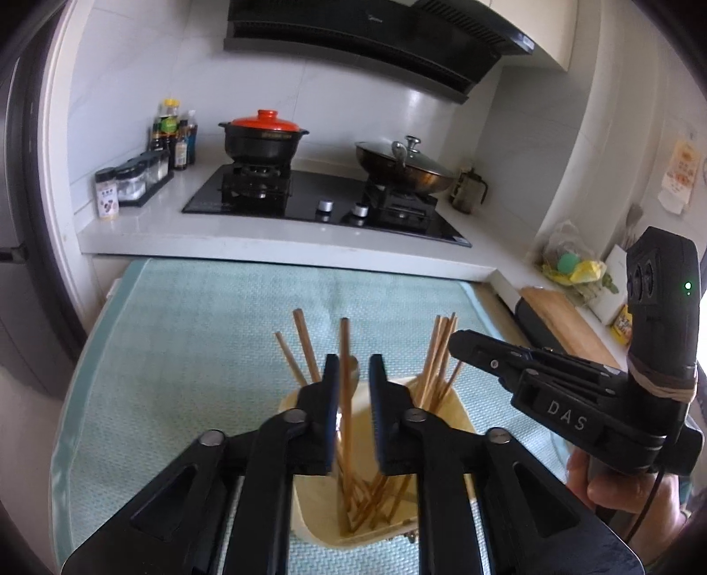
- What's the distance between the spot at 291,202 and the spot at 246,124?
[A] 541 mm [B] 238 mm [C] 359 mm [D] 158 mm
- [B] 238 mm
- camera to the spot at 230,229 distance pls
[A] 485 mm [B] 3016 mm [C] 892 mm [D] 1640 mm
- [A] 485 mm
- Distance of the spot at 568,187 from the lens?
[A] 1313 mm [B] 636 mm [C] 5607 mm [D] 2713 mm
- [B] 636 mm
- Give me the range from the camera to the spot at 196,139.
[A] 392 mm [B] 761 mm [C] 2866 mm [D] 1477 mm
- [B] 761 mm
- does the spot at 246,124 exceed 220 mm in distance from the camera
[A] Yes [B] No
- [A] Yes
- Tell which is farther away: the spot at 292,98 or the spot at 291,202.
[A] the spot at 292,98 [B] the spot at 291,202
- [A] the spot at 292,98
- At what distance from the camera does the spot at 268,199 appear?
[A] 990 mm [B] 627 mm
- [B] 627 mm
